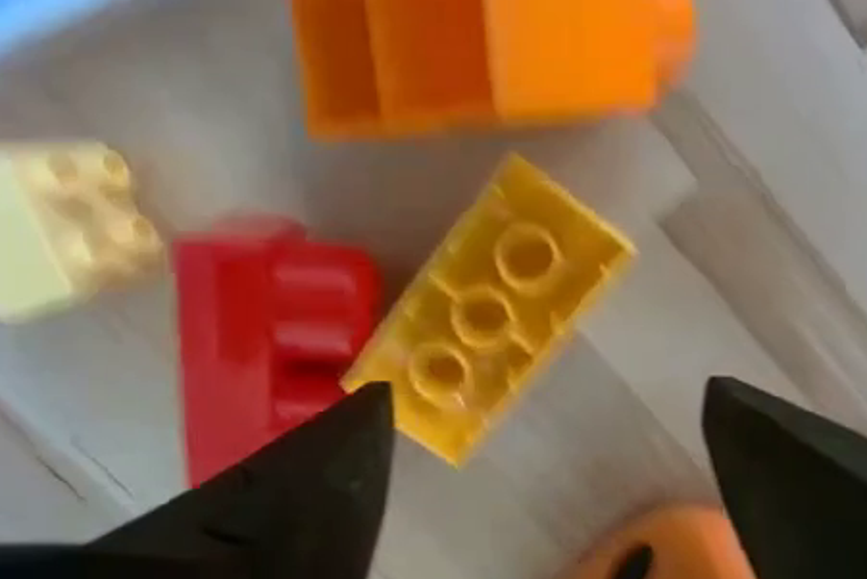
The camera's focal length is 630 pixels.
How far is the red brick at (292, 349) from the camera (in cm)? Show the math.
Actual span ≈ 3.7 cm
Opposite edges: (181, 357), (361, 345)
Span in pixels = √((361 − 181)² + (357 − 345)²) = 180 px
Distance from the camera = focal length × actual span / span in pixels = 630 × 3.7 / 180 = 12.9 cm
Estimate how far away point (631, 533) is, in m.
0.164
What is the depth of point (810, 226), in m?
0.148
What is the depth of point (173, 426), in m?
0.172
